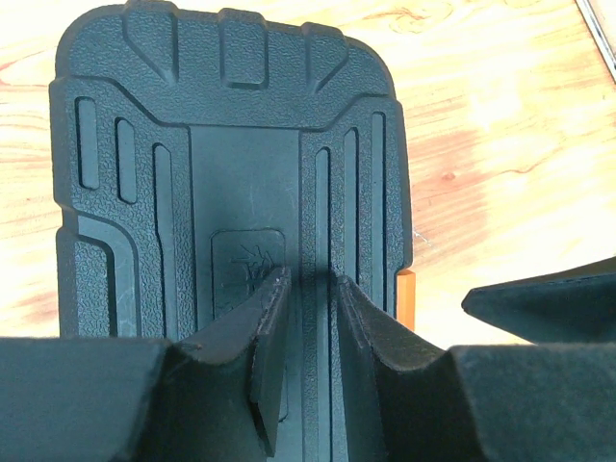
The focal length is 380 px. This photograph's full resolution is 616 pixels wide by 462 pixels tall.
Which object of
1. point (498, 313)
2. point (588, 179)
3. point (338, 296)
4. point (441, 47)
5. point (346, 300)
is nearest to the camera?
point (346, 300)

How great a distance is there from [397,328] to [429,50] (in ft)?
0.67

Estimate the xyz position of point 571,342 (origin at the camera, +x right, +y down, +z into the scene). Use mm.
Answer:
(112, 47, 161)

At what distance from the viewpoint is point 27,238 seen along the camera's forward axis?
0.18 meters

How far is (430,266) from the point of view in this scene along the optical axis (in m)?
0.24

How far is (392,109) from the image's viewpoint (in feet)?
0.51

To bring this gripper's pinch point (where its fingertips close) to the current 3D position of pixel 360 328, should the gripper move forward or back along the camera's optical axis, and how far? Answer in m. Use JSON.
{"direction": "back", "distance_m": 0.061}

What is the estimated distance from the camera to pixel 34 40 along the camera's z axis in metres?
0.18

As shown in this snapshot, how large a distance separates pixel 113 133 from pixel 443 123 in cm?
19.1

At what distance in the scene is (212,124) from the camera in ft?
0.44

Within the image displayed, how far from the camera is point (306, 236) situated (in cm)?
14.7

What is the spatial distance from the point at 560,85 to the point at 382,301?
0.22 m

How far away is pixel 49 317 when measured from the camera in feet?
0.61

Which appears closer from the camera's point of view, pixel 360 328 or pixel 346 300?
pixel 360 328

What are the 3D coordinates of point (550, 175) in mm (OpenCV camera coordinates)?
(166, -41, 261)

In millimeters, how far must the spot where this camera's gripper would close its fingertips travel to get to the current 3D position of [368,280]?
24

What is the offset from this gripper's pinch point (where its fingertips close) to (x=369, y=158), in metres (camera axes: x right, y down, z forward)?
(0.023, -0.049, 0.004)

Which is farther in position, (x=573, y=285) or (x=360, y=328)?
(x=573, y=285)

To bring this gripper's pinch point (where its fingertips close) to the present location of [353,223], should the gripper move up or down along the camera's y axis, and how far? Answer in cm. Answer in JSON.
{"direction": "up", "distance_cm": 2.3}

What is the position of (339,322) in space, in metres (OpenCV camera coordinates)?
(0.009, 0.030, 0.128)

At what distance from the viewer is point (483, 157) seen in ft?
0.81

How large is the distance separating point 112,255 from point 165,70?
6.5 centimetres

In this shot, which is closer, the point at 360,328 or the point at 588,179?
the point at 360,328

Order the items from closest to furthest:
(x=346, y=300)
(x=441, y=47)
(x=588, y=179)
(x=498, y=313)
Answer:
(x=346, y=300), (x=498, y=313), (x=441, y=47), (x=588, y=179)

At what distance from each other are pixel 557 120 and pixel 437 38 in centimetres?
10.7

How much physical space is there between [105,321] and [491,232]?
0.752ft

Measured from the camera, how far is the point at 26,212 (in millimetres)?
180
